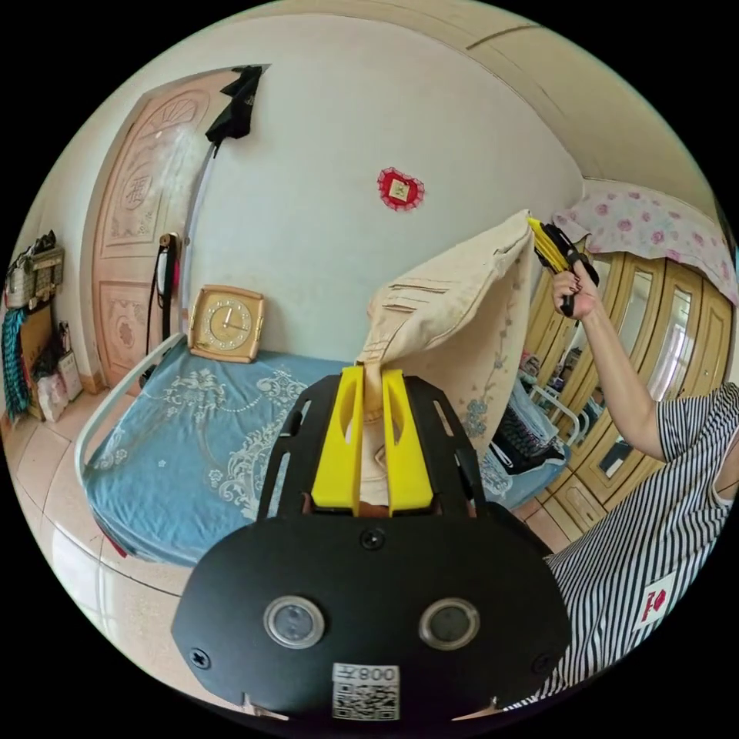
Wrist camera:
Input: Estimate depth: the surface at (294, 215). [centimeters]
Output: 88.2 cm
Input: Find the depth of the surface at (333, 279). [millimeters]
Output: 1103 mm
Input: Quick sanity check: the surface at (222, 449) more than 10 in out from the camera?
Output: Yes
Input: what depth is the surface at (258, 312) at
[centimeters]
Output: 101.5 cm
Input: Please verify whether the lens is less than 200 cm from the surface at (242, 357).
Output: Yes
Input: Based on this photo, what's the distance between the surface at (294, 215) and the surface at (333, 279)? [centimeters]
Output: 41.0 cm
